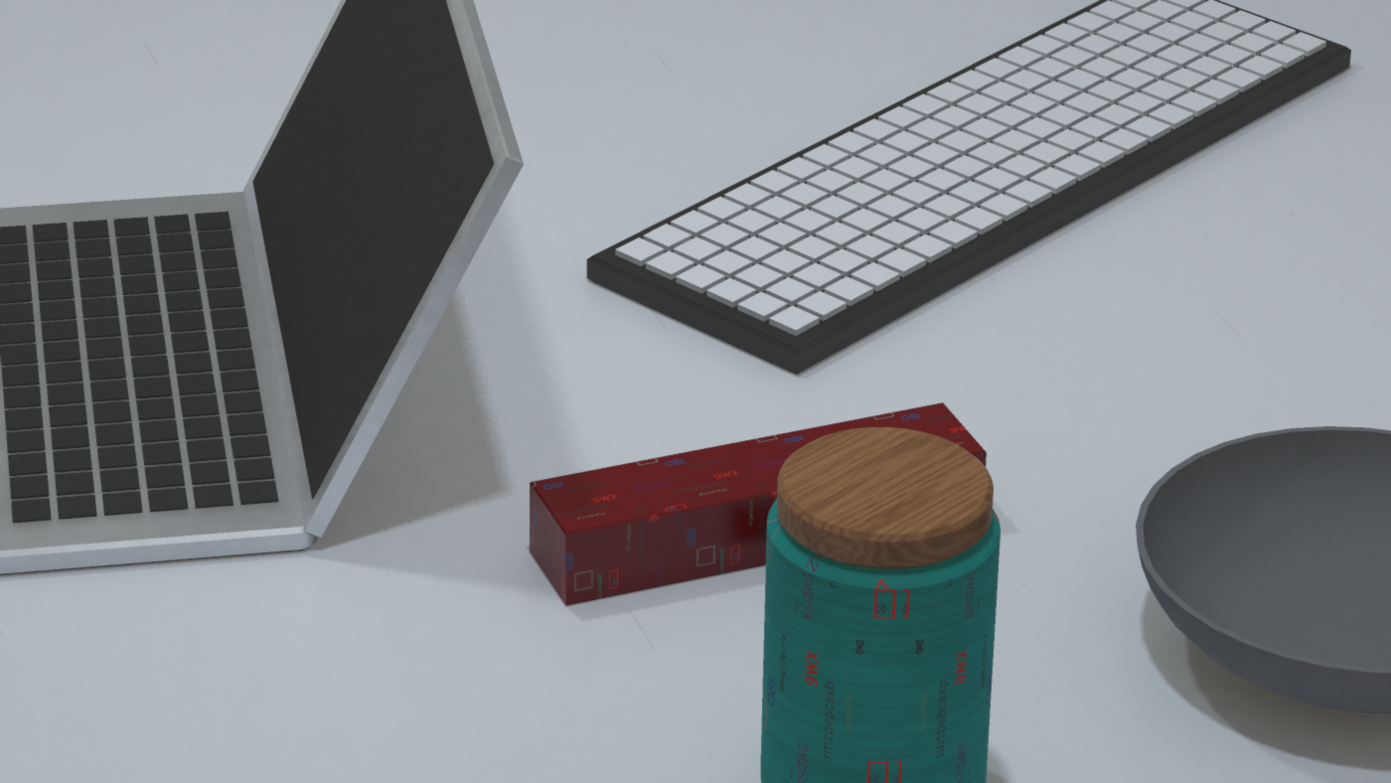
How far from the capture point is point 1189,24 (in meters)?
2.214

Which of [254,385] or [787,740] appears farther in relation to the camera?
[254,385]

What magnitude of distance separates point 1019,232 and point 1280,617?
32.9 centimetres

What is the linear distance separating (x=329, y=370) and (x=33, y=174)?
32.0 centimetres

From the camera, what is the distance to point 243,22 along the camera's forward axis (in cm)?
224.0

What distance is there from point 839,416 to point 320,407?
23.5cm

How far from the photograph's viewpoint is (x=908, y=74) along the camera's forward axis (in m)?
2.198

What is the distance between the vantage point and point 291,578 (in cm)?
177.8

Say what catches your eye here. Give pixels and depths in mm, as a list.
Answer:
- laptop [247,309]: 1950 mm
- keyboard [962,174]: 2065 mm

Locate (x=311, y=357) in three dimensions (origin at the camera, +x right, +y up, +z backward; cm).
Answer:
(-16.7, 1.5, -186.1)

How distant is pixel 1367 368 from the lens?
194.2 cm

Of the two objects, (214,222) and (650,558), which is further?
(214,222)

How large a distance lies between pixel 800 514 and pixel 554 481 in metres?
0.237

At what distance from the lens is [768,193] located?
2.045 metres

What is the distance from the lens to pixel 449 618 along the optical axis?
175.3 cm

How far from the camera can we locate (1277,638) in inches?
68.58

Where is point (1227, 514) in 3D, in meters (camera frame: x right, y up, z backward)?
(0.222, -0.051, -1.787)
